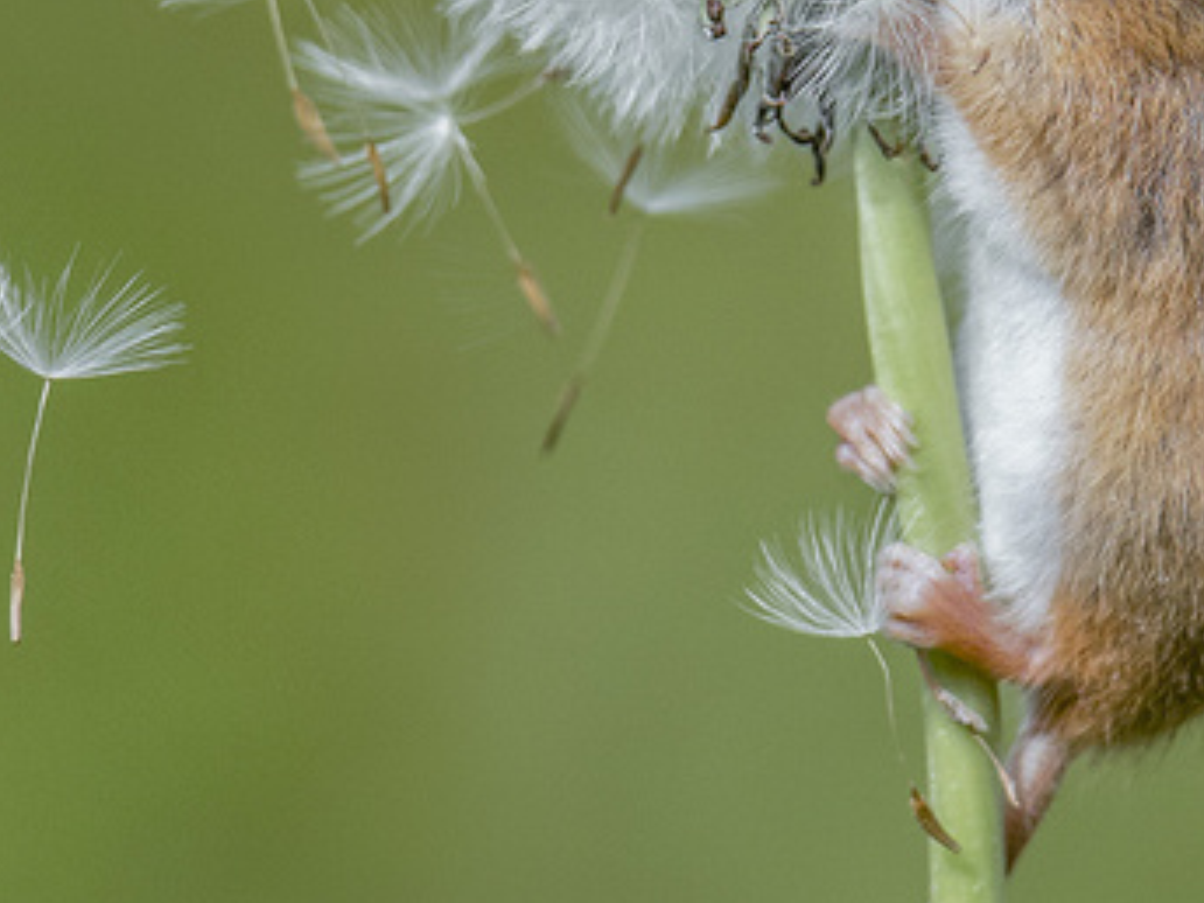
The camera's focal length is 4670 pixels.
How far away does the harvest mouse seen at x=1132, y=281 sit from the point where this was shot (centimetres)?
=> Estimated at 19.4 centimetres.
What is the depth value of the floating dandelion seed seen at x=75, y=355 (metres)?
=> Maybe 0.205 metres.
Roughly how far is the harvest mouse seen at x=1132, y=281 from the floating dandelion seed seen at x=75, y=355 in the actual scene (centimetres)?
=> It's about 4.7 centimetres.
